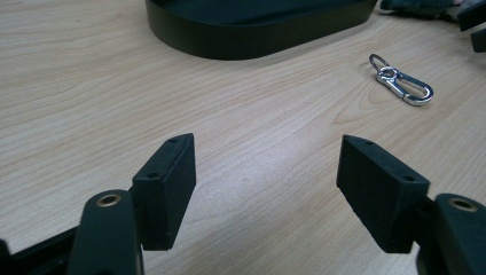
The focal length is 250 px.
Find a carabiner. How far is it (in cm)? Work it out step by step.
Pixel: (390, 76)
Edge pixels: (376, 69), (428, 100)
Size in the image = √((428 - 376)² + (100 - 69)²) = 61 px
Real size ≈ 4.9 cm
Distance from the camera = focal length · real size / size in the image = 250 · 4.9 / 61 = 20.1 cm
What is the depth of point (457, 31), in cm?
31.4
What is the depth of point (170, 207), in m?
0.072
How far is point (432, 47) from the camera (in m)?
0.278
